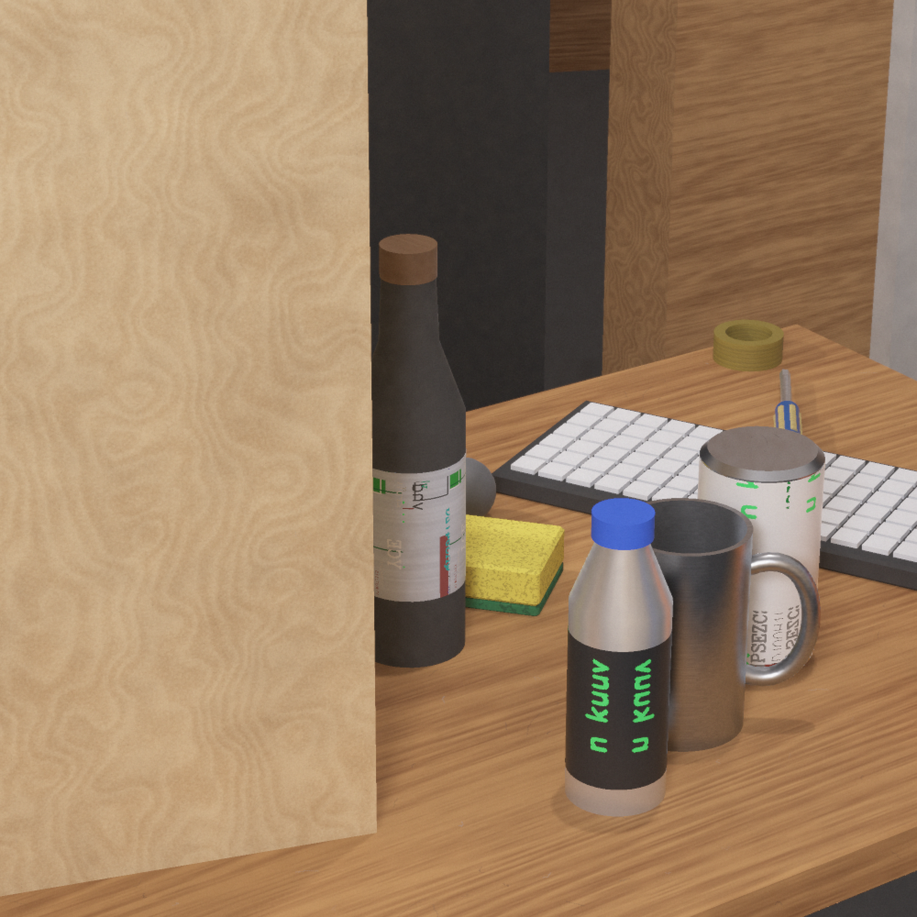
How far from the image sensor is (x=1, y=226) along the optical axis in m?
1.151

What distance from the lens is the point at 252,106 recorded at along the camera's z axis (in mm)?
1164

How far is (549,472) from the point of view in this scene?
1.670m

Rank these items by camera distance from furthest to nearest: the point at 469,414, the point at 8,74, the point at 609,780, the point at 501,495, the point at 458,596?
the point at 469,414
the point at 501,495
the point at 458,596
the point at 609,780
the point at 8,74

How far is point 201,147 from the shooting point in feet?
3.818

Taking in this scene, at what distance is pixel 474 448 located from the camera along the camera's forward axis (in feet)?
5.719

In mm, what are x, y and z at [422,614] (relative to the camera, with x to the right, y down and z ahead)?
(-19, 83, 1468)

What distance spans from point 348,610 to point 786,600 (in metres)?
0.283

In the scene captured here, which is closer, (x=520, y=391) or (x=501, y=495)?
(x=501, y=495)

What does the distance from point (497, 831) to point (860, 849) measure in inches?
6.88

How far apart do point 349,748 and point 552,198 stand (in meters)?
2.802

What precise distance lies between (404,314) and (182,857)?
30.4 centimetres

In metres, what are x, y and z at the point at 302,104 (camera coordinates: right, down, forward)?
(-0.066, -0.151, 1.170)

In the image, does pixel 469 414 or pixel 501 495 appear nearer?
pixel 501 495

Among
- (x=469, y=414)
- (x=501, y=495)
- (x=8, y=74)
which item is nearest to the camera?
(x=8, y=74)

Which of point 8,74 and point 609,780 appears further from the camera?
point 609,780

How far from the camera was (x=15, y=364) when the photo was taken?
117.7 centimetres

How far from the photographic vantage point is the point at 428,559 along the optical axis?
1.456m

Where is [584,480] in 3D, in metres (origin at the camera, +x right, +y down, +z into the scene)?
(0.076, 0.013, 1.660)

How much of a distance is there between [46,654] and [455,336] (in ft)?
3.222

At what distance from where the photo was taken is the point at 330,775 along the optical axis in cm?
130.9

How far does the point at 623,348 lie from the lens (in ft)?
9.865

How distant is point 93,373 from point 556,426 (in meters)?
0.593
